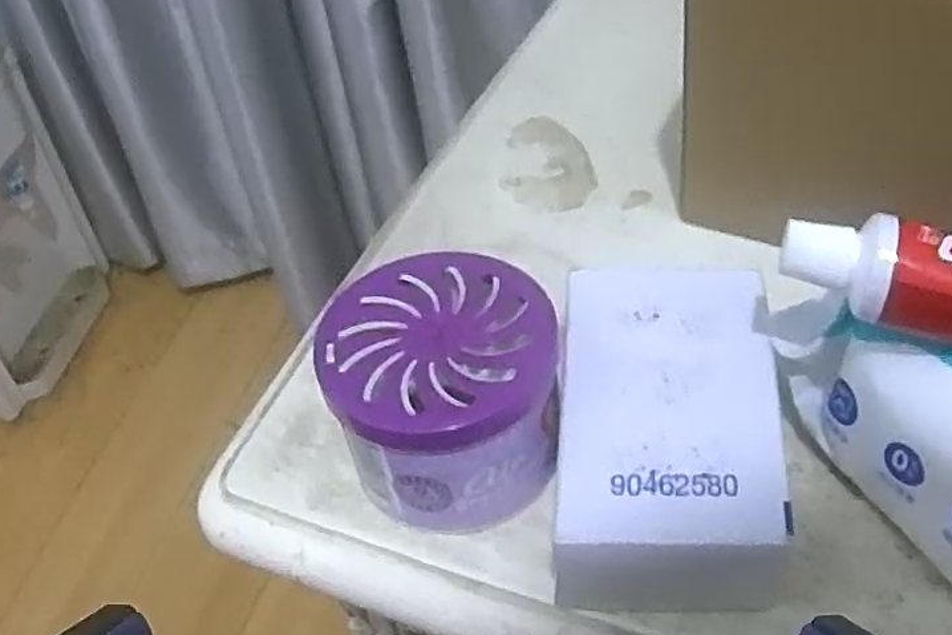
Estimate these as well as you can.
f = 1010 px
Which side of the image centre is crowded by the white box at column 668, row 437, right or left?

Right

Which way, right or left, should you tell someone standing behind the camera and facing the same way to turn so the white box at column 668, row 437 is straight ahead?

Right

